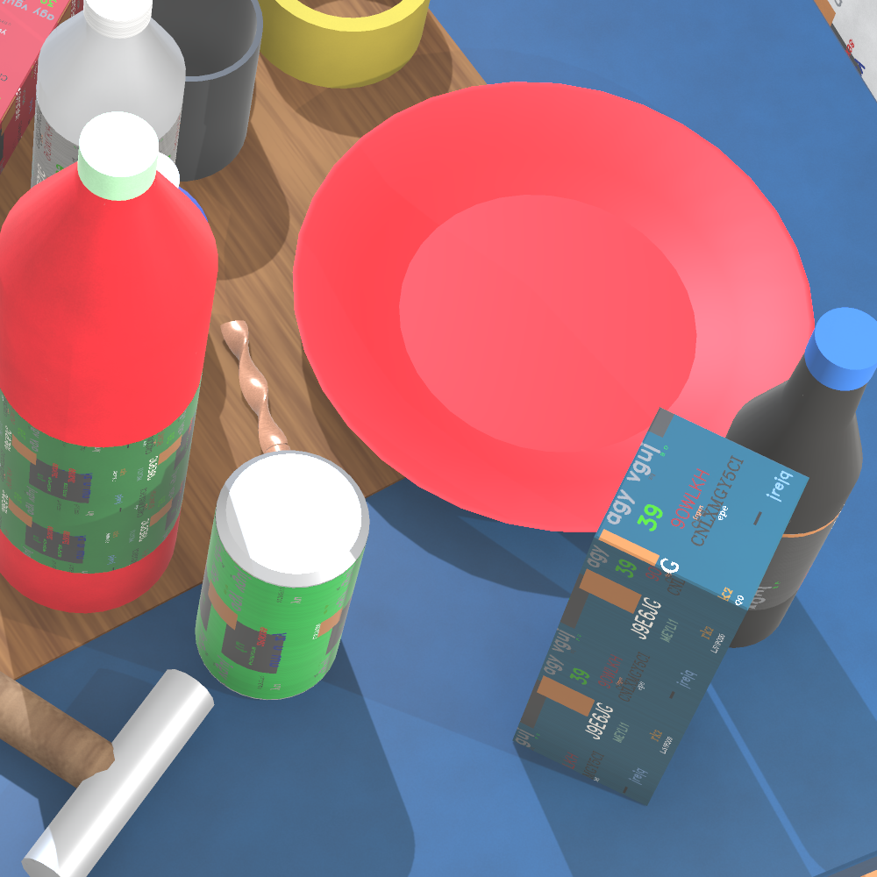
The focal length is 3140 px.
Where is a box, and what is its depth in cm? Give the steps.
Location: (657, 604)
Edges: (580, 570), (730, 642)
Size in pixels = sqrt((730 - 580)**2 + (642 - 570)**2) = 166 px
Physical size ~ 6.7 cm
Depth = focal length * physical size / size in pixels = 3140 * 6.7 / 166 = 126.7 cm
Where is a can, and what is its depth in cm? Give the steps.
Location: (280, 573)
Edges: (207, 557), (352, 593)
Size in pixels = sqrt((352 - 207)**2 + (593 - 557)**2) = 149 px
Physical size ~ 6.4 cm
Depth = focal length * physical size / size in pixels = 3140 * 6.4 / 149 = 134.9 cm
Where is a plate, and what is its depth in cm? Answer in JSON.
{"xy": [540, 294], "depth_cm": 154.8}
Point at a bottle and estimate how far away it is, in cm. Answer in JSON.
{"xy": [99, 370], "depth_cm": 124.5}
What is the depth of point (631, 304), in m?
1.553
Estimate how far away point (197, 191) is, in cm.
155.4
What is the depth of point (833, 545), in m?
1.509
